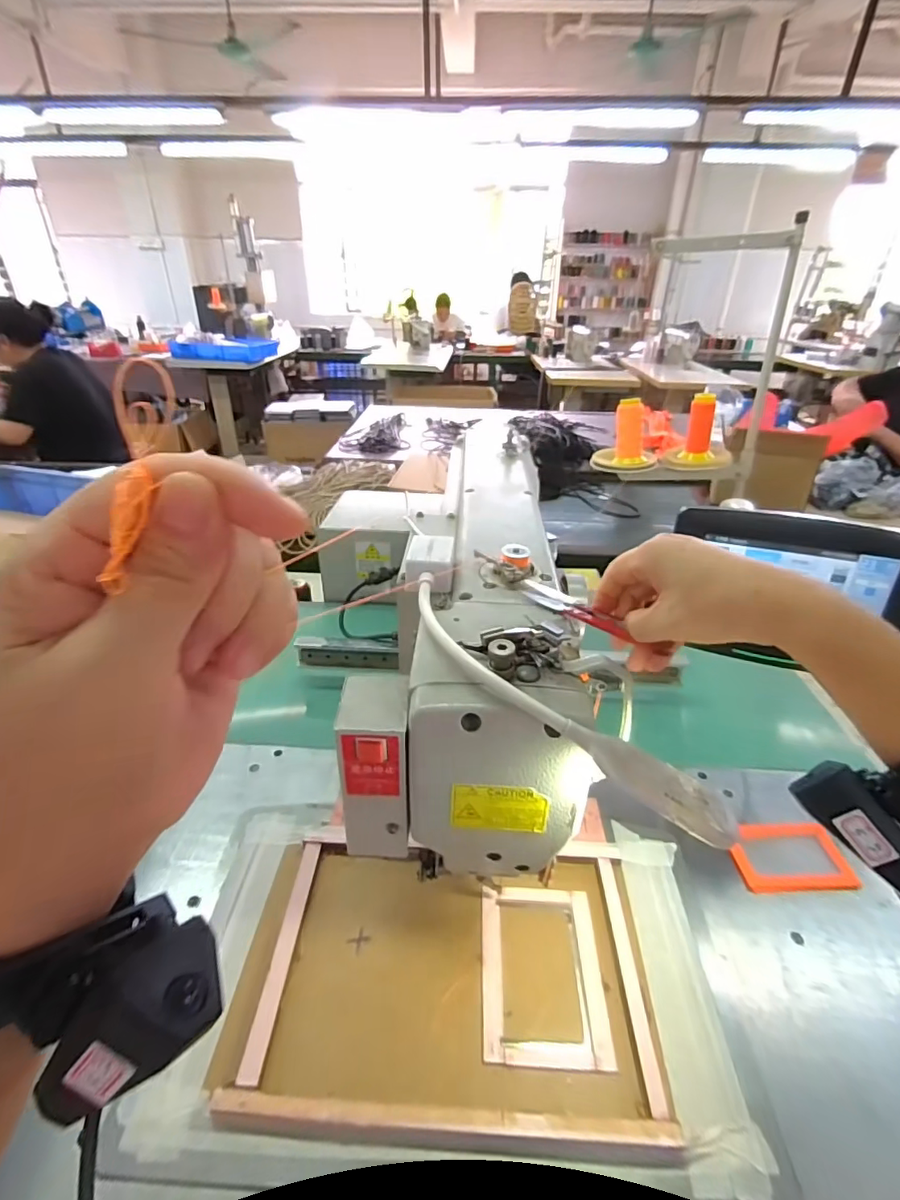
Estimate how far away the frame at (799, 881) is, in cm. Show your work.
Edges: (733, 862), (846, 859)
Actual size ≈ 10.7 cm
Size in the image = √((846 - 733)² + (862 - 859)²) = 113 px
Focal length ≈ 530 px
Depth = focal length · actual size / size in the image = 530 · 10.7 / 113 = 50.2 cm
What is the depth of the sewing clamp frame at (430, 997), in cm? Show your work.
Edges: (204, 1085), (680, 1122)
Actual size ≈ 38.0 cm
Size in the image = √((680 - 204)² + (1122 - 1085)²) = 477 px
Depth = focal length · actual size / size in the image = 530 · 38.0 / 477 = 42.2 cm
